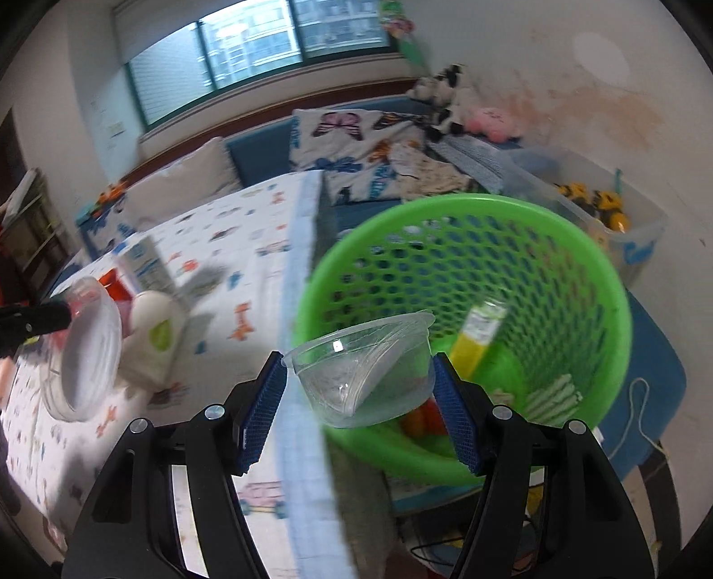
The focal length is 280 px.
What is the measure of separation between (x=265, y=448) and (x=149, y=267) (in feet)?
0.708

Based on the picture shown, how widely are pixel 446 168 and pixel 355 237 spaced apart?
847 mm

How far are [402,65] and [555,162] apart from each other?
4.763ft

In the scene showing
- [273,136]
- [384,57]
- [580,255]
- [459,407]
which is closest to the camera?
[459,407]

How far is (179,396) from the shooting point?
204mm

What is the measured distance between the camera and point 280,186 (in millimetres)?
510

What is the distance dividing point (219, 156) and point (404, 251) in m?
1.125

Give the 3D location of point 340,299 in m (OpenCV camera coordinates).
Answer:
(-0.015, 0.010, 0.265)

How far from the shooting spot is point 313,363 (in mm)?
103

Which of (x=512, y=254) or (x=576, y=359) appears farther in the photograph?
(x=512, y=254)

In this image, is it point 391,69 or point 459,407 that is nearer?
point 459,407

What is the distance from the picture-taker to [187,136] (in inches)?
58.34

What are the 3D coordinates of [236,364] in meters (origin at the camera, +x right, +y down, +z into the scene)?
(-0.106, 0.066, 0.223)

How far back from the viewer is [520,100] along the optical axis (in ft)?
2.321

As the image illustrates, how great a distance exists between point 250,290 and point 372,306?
137mm

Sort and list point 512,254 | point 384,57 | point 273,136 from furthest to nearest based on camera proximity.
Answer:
1. point 384,57
2. point 273,136
3. point 512,254

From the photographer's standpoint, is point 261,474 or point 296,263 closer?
point 261,474

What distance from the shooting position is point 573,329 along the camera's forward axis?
0.203m

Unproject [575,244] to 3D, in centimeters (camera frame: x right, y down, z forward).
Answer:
(19.4, -3.9, 18.8)

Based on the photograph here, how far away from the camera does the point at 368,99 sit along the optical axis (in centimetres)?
115.7

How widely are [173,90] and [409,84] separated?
172.1 cm

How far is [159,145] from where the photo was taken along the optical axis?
145.6cm

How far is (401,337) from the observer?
0.097 meters
